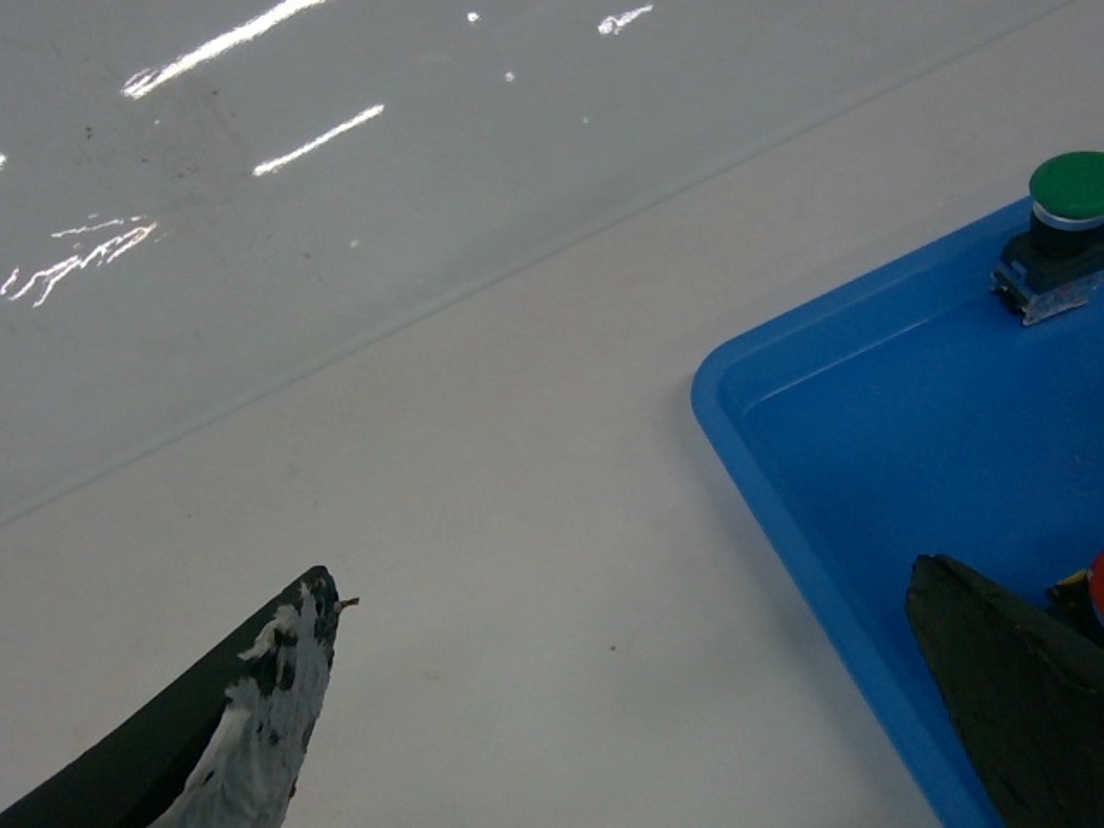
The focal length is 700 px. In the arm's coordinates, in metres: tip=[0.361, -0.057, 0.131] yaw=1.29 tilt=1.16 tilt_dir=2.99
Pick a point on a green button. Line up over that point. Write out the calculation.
Green button: pixel (1068, 188)
Where the gripper would land: (759, 789)
Error right in the picture ≈ 0.169 m
Error up in the picture ≈ 0.205 m
Picture right, in the arm's axes = (cos(yaw), sin(yaw)) = (cos(1.29), sin(1.29)) = (0.277, 0.961)
Picture up, in the arm's axes = (-sin(yaw), cos(yaw)) = (-0.961, 0.277)
Move = error right * picture right + error up * picture up = 0.169 * (0.277, 0.961) + 0.205 * (-0.961, 0.277) = (-0.150, 0.219) m
Goal = tip + move = (0.361, -0.057) + (-0.150, 0.219) = (0.211, 0.162) m
Length of the move = sqrt((-0.150)^2 + 0.219^2) = 0.265 m
Lined up already (within 0.02 m)? 0.265 >= 0.02, so no
